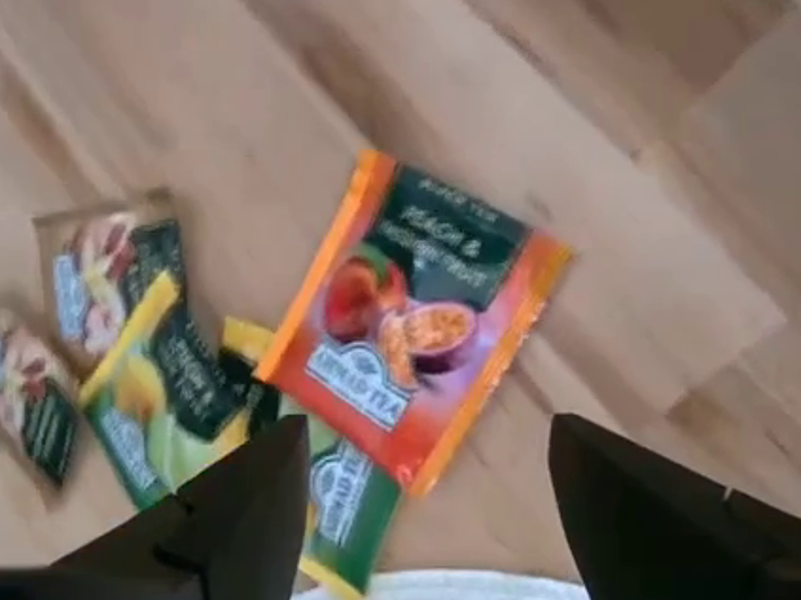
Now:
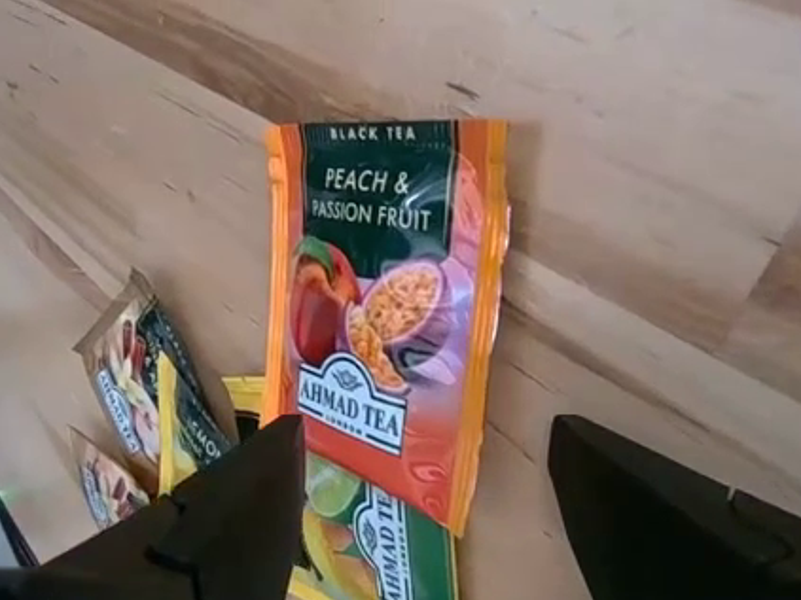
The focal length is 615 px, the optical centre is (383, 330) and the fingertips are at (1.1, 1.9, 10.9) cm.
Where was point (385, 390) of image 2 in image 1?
[396, 383]
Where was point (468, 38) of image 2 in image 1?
[561, 179]
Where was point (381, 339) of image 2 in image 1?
[409, 347]
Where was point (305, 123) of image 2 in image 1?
[402, 162]
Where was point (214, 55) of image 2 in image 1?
[331, 59]
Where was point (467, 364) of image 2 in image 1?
[471, 388]
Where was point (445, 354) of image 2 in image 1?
[457, 376]
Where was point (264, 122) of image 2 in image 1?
[363, 139]
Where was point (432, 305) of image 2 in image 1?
[460, 339]
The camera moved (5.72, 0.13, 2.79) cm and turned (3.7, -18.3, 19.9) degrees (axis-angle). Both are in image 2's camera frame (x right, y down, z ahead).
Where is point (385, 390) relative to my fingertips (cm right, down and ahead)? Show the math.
Match in image 1: (396, 383)
Lens distortion: small
Without the rotation = (396, 383) rotated by (-3.7, 18.3, -19.9) degrees = (624, 384)
Parallax in x = 624 − 385 = 239 px
Pixels from centre = 624 − 383 = 241 px
Depth = (focal length × move right − pixels from centre × move ahead) ÷ parallax = (615 × 5.72 − 241 × 2.79) ÷ 239 = (3517.8 − 672.39) ÷ 239 = 2845.41 ÷ 239 = 11.9 cm
Right of the camera = (x − centre x) × depth ÷ focal length = (385 − 383) × 11.9 ÷ 615 = 0.0 cm
Down from the camera = (y − centre y) × depth ÷ focal length = (390 − 330) × 11.9 ÷ 615 = 1.2 cm
Offset = (right, down, depth) − fingertips = (0.0, 1.2, 11.9) − (1.1, 1.9, 10.9) = (-1.1, -0.7, 1.0) cm
Between the fingers? maybe
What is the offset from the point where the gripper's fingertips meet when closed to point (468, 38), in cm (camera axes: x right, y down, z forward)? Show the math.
Match in image 1: (561, 179)
Lens distortion: small
Without the rotation = (561, 179) rotated by (-3.7, 18.3, -19.9) degrees = (726, 107)
Parallax in x = 726 − 468 = 258 px
Pixels from centre = 726 − 383 = 343 px
Depth = (focal length × move right − pixels from centre × move ahead) ÷ parallax = (615 × 5.72 − 343 × 2.79) ÷ 258 = (3517.8 − 956.97) ÷ 258 = 2560.83 ÷ 258 = 9.9 cm
Right of the camera = (x − centre x) × depth ÷ focal length = (468 − 383) × 9.9 ÷ 615 = 1.4 cm
Down from the camera = (y − centre y) × depth ÷ focal length = (38 − 330) × 9.9 ÷ 615 = -4.7 cm
Offset = (right, down, depth) − fingertips = (1.4, -4.7, 9.9) − (1.1, 1.9, 10.9) = (0.3, -6.6, -1.0) cm
Between the fingers? no
